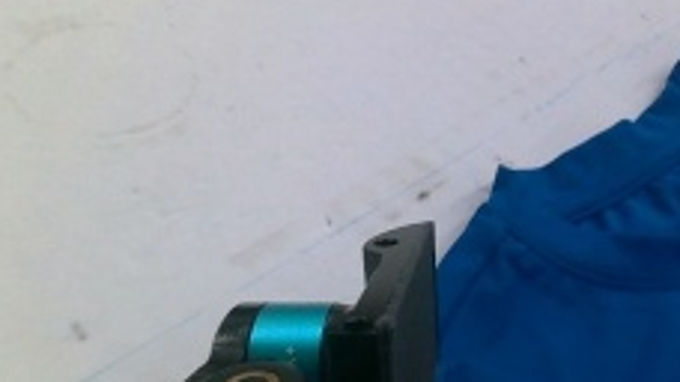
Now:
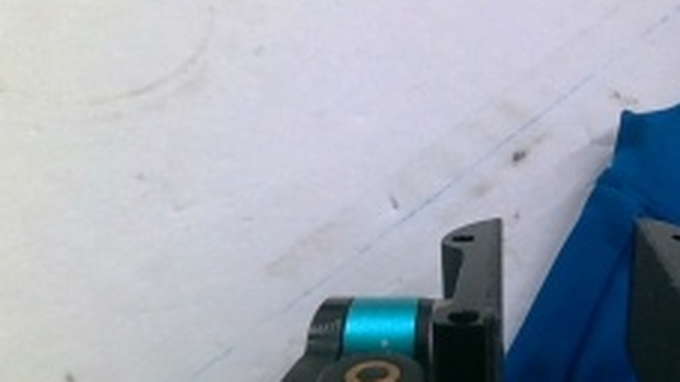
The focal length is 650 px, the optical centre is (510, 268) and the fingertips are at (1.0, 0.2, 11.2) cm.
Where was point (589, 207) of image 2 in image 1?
[468, 228]
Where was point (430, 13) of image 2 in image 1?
[364, 91]
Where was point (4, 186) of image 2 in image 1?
[27, 189]
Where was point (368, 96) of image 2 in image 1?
[313, 146]
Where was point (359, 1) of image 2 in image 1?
[310, 78]
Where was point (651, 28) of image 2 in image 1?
[528, 114]
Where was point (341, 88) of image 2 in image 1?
[292, 138]
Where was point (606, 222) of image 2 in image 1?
[480, 237]
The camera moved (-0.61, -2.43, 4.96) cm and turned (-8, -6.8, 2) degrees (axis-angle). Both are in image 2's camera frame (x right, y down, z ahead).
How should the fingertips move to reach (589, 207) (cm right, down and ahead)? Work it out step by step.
In image 1: (468, 228)
Lens distortion: small
With the camera's turn undone = (468, 228) rotated by (8, 6.8, -2) degrees = (542, 136)
Parallax in y = 136 - 207 = -71 px
Pixels from centre = 136 - 268 = -132 px
Depth = (focal length * move down - pixels from centre * move ahead) / parallax = (650 * (-2.43) - (-132) * 4.96) / (-71) = (-1579.5 - (-654.72)) / (-71) = -924.78 / (-71) = 13.0 cm
Right of the camera = (x - centre x) * depth / focal length = (589 - 510) * 13.0 / 650 = 1.6 cm
Down from the camera = (y - centre y) * depth / focal length = (207 - 268) * 13.0 / 650 = -1.2 cm
Offset = (right, down, depth) - fingertips = (1.6, -1.2, 13.0) - (1.0, 0.2, 11.2) = (0.6, -1.4, 1.8) cm
If I closed now, would that point be between the fingertips? no
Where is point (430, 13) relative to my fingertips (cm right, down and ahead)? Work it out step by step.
In image 1: (364, 91)
Lens distortion: small
With the camera's turn undone = (364, 91) rotated by (8, 6.8, -2) degrees = (430, -2)
Parallax in y = -2 - 13 = -15 px
Pixels from centre = -2 - 268 = -270 px
Depth = (focal length * move down - pixels from centre * move ahead) / parallax = (650 * (-2.43) - (-270) * 4.96) / (-15) = (-1579.5 - (-1339.2)) / (-15) = -240.3 / (-15) = 16.0 cm
Right of the camera = (x - centre x) * depth / focal length = (430 - 510) * 16.0 / 650 = -2.0 cm
Down from the camera = (y - centre y) * depth / focal length = (13 - 268) * 16.0 / 650 = -6.3 cm
Offset = (right, down, depth) - fingertips = (-2.0, -6.3, 16.0) - (1.0, 0.2, 11.2) = (-3.0, -6.5, 4.8) cm
If I closed now, would that point be between the fingertips? no
